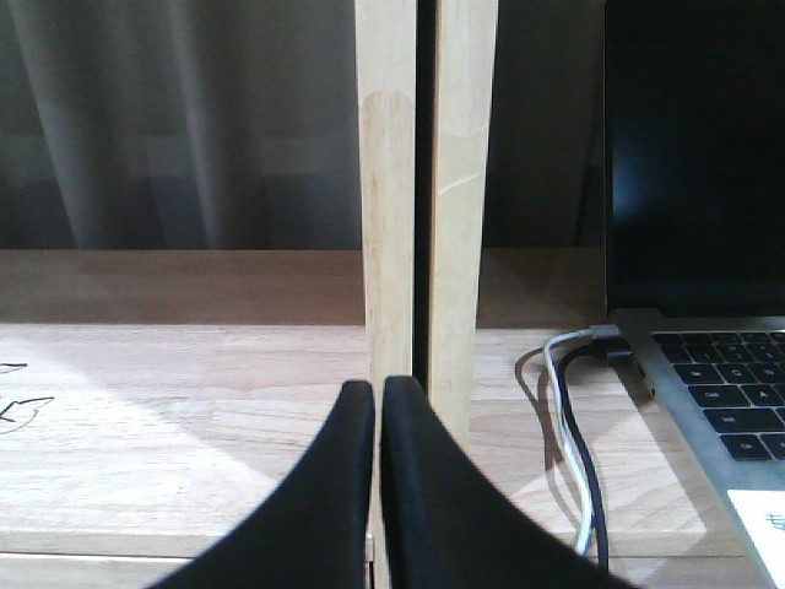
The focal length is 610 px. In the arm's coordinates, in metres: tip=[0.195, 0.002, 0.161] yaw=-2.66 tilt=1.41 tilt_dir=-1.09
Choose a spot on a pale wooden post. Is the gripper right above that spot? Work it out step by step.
Pale wooden post: at (467, 21)
Going straight down, the gripper lands: below the image
Gap right in the image ≈ 0.030 m
Gap up in the image ≈ 0.105 m
Image right, in the arm's axes = (cos(yaw), sin(yaw)) = (cos(-2.66), sin(-2.66)) = (-0.886, -0.463)
Image up, in the arm's axes = (-sin(yaw), cos(yaw)) = (0.463, -0.886)
Move = gap right × image right + gap up × image up = 0.030 × (-0.886, -0.463) + 0.105 × (0.463, -0.886) = (0.022, -0.107) m
Target = tip + move = (0.195, 0.002) + (0.022, -0.107) = (0.217, -0.105) m
Length of the move = √(0.022² + (-0.107)²) = 0.109 m
Lined up (within 0.02 m)? 0.109 ≥ 0.02, so no
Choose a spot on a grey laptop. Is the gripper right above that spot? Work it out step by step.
Grey laptop: at (693, 66)
Going straight down, the gripper lands: below the image
Gap right in the image ≈ 0.214 m
Gap up in the image ≈ 0.325 m
Image right, in the arm's axes = (cos(yaw), sin(yaw)) = (cos(-2.66), sin(-2.66)) = (-0.886, -0.463)
Image up, in the arm's axes = (-sin(yaw), cos(yaw)) = (0.463, -0.886)
Move = gap right × image right + gap up × image up = 0.214 × (-0.886, -0.463) + 0.325 × (0.463, -0.886) = (-0.039, -0.387) m
Target = tip + move = (0.195, 0.002) + (-0.039, -0.387) = (0.156, -0.385) m
Length of the move = √((-0.039)² + (-0.387)²) = 0.389 m
Lined up (within 0.02 m)? 0.389 ≥ 0.02, so no
